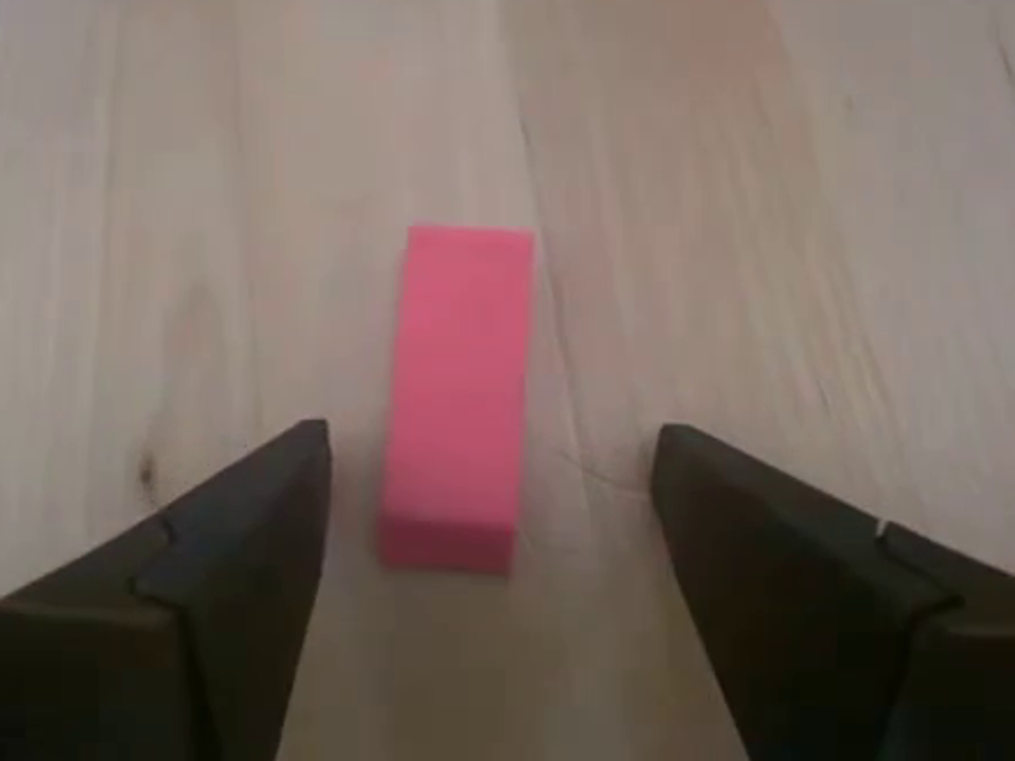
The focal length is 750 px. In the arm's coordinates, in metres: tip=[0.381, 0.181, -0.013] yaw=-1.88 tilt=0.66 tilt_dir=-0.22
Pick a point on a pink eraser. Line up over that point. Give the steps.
Pink eraser: at (462, 430)
Going straight down, the gripper lands at: (500, 470)
Gap right in the image ≈ -0.004 m
Gap up in the image ≈ 0.004 m
Image right, in the arm's axes = (cos(yaw), sin(yaw)) = (cos(-1.88), sin(-1.88)) = (-0.304, -0.953)
Image up, in the arm's axes = (-sin(yaw), cos(yaw)) = (0.953, -0.304)
Move = gap right × image right + gap up × image up = -0.004 × (-0.304, -0.953) + 0.004 × (0.953, -0.304) = (0.005, 0.003) m
Target = tip + move = (0.381, 0.181) + (0.005, 0.003) = (0.386, 0.184) m
Length of the move = √(0.005² + 0.003²) = 0.006 m
Lined up before moving (within 0.02 m)? 0.006 < 0.02, so yes
